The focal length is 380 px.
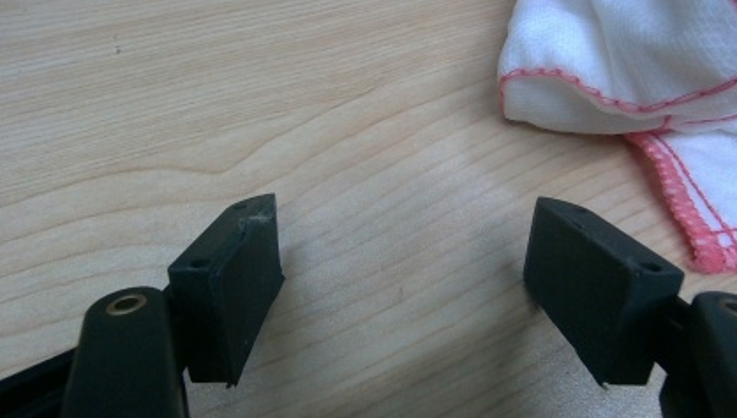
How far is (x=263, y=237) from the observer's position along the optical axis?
0.08 m

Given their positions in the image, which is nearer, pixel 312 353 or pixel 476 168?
pixel 312 353

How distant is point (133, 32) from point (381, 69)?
0.10 metres

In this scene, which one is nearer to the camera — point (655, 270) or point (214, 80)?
point (655, 270)

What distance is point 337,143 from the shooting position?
0.407 feet

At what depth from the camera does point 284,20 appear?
6.03 inches

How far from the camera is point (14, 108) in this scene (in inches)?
5.11

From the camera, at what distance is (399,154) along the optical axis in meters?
0.12

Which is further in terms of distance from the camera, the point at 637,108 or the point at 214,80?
the point at 214,80

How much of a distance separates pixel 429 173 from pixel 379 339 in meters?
0.05

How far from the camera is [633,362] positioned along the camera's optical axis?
0.07 metres

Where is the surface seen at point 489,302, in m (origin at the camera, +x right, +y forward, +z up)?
(0.032, 0.100, -0.025)

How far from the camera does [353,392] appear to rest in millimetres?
90

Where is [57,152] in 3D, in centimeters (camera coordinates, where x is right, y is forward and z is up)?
(-10.0, 12.1, 1.8)

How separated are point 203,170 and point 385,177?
57mm

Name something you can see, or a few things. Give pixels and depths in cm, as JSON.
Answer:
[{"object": "pink hem", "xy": [692, 205], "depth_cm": 10.9}, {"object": "cloth", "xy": [630, 69], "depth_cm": 9.5}]

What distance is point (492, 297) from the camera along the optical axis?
0.10 m

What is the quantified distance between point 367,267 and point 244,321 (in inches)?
1.64
